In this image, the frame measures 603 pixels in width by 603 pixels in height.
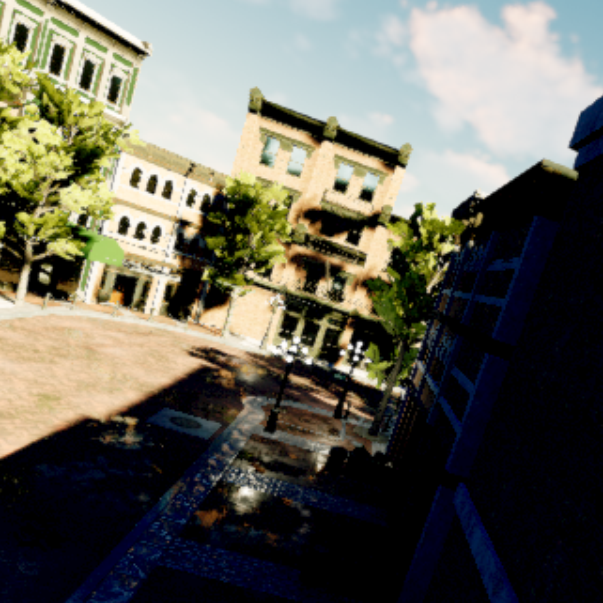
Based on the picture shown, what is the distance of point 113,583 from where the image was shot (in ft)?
36.0

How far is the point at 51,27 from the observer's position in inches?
1308

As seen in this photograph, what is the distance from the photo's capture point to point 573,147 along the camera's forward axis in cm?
1017

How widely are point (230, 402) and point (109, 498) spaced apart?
36.6 ft

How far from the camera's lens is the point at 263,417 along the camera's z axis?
24.2 m

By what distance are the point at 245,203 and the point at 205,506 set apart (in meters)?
25.4

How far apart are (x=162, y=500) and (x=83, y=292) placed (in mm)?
25316

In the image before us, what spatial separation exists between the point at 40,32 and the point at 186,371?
17152 millimetres

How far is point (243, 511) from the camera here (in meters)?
15.2

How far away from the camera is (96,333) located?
3152 centimetres

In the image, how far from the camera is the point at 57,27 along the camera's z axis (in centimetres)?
3338

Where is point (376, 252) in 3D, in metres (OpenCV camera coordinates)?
(5.40, -3.09, 41.51)

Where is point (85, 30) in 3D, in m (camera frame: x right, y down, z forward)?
(-9.99, -12.83, 34.42)

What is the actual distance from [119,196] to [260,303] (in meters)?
10.6

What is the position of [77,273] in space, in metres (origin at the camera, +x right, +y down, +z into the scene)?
(-12.03, -1.17, 37.44)

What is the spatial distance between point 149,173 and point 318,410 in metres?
18.5

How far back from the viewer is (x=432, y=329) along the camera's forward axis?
70.7 ft

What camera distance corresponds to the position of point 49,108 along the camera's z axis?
30.9 m
